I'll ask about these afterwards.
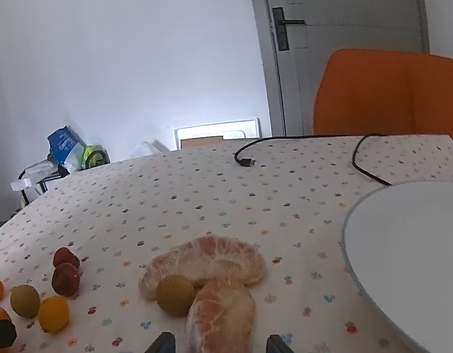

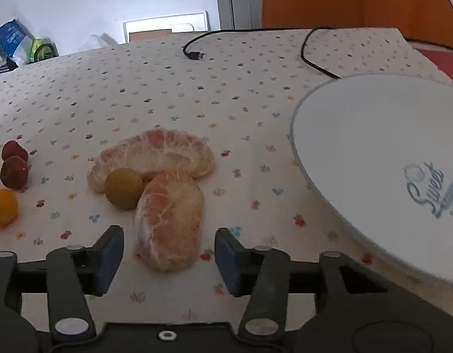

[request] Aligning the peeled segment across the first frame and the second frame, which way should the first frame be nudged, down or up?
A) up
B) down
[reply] A
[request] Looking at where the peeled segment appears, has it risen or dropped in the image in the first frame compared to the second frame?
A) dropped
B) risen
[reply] A
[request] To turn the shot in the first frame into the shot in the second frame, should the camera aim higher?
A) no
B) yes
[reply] A
